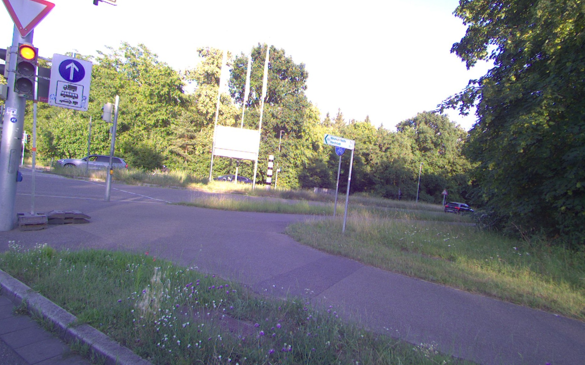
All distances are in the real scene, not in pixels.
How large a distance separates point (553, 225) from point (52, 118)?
47.5 meters

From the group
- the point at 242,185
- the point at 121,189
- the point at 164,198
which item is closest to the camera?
the point at 164,198

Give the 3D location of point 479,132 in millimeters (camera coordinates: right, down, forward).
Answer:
(5110, -1313, 8736)

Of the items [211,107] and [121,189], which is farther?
[211,107]

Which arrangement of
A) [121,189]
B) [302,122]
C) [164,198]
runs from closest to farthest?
[164,198] → [121,189] → [302,122]

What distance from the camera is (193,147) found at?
52361mm

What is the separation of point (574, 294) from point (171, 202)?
42.5 ft

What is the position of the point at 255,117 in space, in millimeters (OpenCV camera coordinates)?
(-5278, -8882, 46006)

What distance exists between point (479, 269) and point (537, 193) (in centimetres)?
545

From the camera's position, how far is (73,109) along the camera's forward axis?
19.4 ft

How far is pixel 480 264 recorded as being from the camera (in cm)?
672

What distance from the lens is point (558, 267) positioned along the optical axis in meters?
6.20

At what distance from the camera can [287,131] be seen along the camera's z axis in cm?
5003

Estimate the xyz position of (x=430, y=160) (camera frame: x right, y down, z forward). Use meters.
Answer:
(32.01, -4.95, 73.78)

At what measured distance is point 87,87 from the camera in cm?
602

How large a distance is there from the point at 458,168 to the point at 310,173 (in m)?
41.7

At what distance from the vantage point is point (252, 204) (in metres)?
13.5

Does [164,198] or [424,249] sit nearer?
[424,249]

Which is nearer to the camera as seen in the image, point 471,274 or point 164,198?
point 471,274

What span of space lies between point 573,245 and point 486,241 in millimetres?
2017

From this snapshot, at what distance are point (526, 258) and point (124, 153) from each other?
4233 centimetres

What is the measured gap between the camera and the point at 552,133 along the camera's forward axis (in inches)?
322

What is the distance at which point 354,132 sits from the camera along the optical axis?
7391cm
